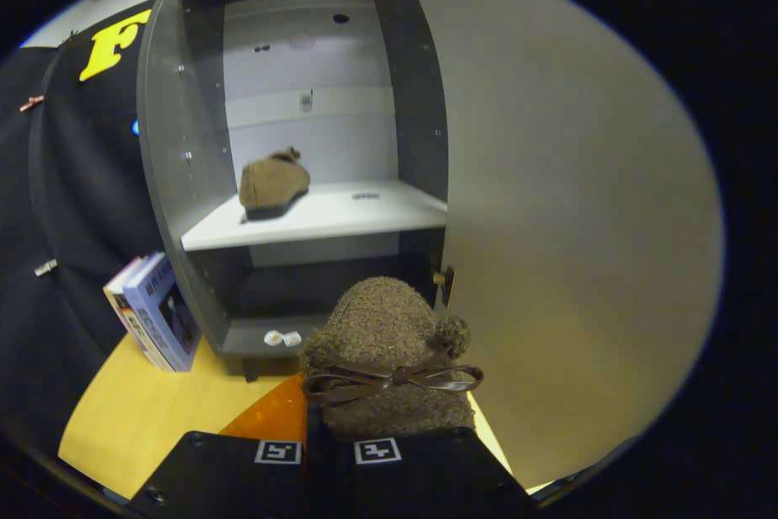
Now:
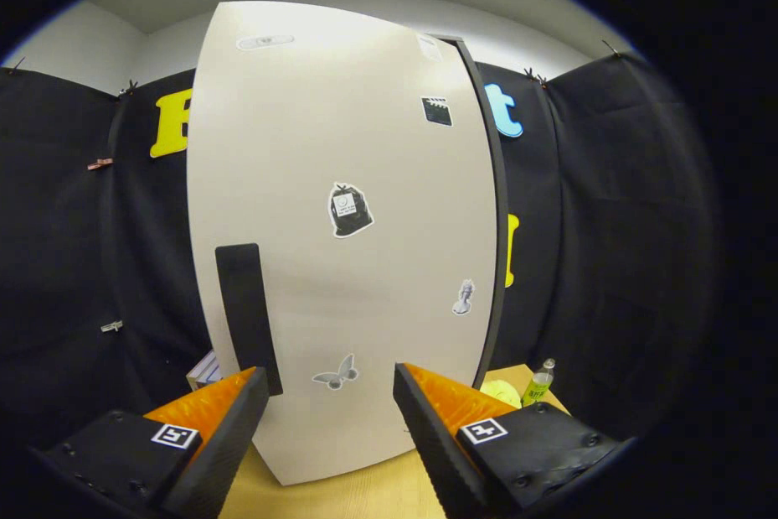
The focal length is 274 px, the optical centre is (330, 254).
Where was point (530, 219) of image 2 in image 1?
hidden
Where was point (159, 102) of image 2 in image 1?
[95, 37]
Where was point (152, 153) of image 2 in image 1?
[82, 76]
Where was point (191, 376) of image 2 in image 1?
[109, 288]
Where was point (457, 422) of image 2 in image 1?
on the gripper
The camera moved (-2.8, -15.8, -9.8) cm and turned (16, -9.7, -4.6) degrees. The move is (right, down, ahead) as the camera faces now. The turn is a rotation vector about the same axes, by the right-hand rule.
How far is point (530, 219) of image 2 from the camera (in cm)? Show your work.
Same point in image 1: hidden, so can't triangulate
Depth ≈ 78.3 cm
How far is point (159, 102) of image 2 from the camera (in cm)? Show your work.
Same point in image 1: (95, 37)
Lens distortion: too large to triangulate
Depth ≈ 75.5 cm
